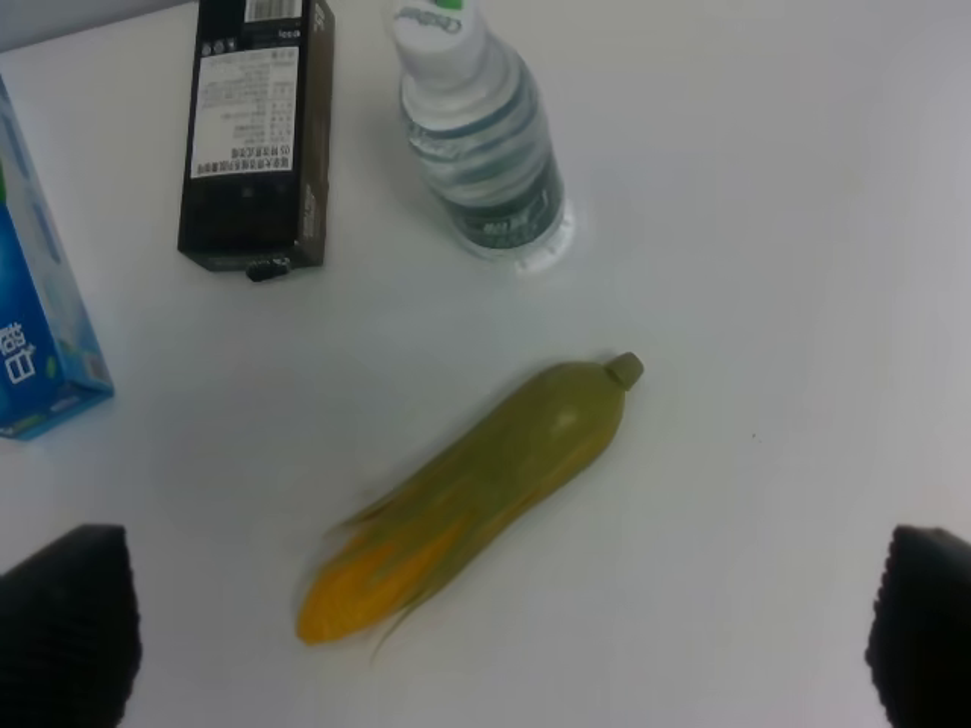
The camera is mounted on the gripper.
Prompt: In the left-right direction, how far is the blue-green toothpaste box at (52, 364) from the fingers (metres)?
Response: left 0.208 m

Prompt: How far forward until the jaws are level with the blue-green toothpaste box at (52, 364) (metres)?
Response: about 0.331 m

